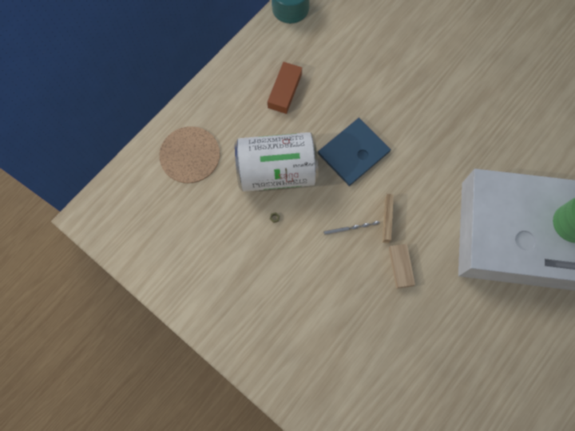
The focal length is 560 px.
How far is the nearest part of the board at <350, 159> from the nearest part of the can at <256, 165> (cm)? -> 0.7
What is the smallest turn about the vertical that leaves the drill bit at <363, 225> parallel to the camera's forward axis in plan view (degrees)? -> 81
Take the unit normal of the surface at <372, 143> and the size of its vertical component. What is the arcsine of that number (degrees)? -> 90
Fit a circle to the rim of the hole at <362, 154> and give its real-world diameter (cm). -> 1.6
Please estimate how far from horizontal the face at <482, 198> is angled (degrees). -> 0
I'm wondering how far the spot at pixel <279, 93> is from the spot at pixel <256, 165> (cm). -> 14.6
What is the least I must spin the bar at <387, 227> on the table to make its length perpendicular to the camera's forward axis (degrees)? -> 84
